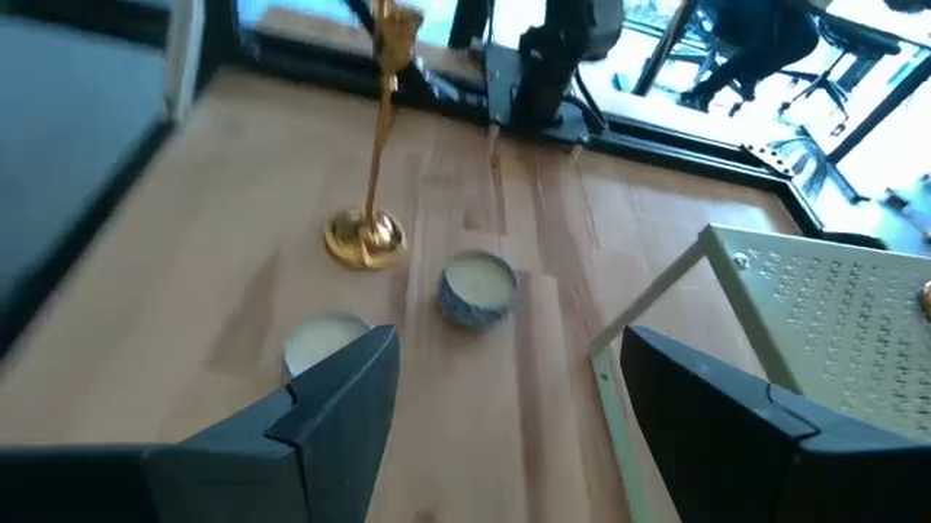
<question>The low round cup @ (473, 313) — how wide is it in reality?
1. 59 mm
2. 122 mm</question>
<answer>1</answer>
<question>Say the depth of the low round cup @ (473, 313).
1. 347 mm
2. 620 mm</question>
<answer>1</answer>
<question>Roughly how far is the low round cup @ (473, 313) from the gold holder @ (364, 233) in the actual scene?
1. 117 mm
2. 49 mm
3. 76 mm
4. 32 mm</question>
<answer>1</answer>
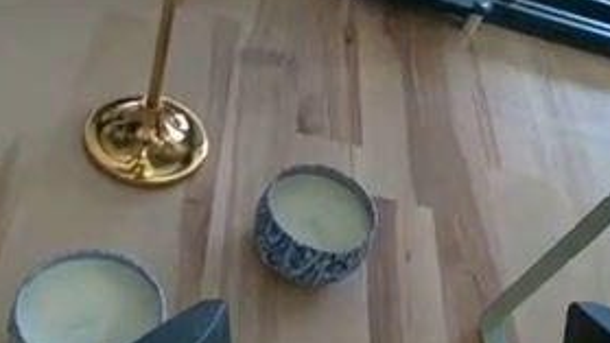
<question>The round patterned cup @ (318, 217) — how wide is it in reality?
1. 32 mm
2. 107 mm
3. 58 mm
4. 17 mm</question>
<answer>3</answer>
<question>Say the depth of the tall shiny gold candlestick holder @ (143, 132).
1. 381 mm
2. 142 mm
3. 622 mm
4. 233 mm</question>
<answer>1</answer>
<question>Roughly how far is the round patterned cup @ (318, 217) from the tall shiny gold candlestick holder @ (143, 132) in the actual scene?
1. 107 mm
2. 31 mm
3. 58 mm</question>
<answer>1</answer>
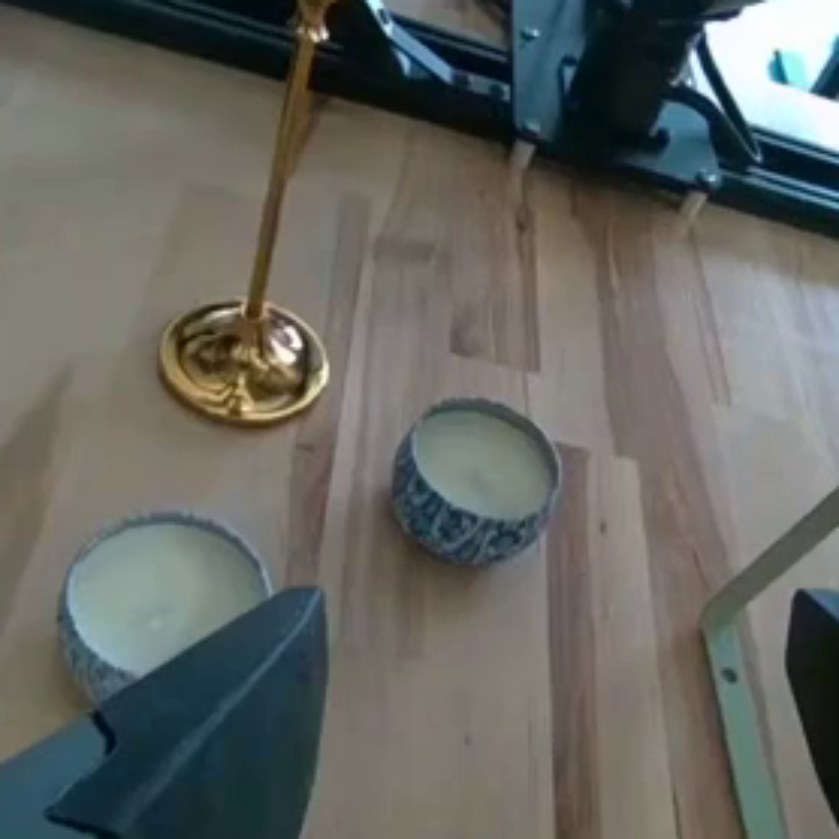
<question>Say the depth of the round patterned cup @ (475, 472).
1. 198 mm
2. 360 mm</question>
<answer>2</answer>
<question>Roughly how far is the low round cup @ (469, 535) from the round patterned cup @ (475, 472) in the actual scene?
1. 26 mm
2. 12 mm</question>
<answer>1</answer>
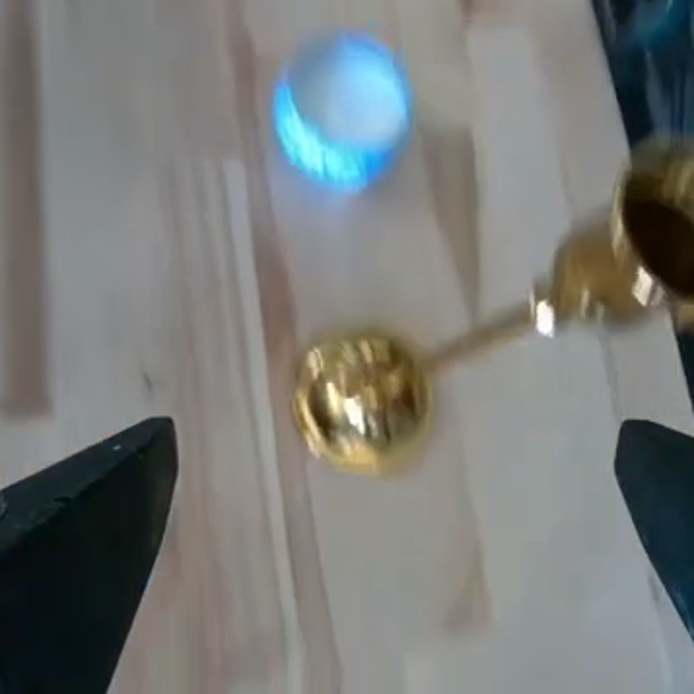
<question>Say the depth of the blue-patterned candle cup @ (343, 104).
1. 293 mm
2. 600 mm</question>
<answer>1</answer>
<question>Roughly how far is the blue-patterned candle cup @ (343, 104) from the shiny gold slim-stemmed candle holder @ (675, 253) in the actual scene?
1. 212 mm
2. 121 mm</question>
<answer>1</answer>
